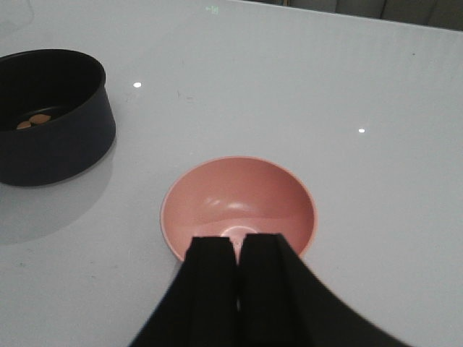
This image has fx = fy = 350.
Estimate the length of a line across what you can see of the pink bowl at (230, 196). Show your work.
Actual size ≈ 14.9 cm
Edge pixels: (161, 210), (313, 204)
Size in pixels = √((313 - 161)² + (210 - 204)²) = 152 px
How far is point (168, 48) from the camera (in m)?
0.654
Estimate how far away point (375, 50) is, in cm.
63.9
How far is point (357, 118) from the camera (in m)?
0.503
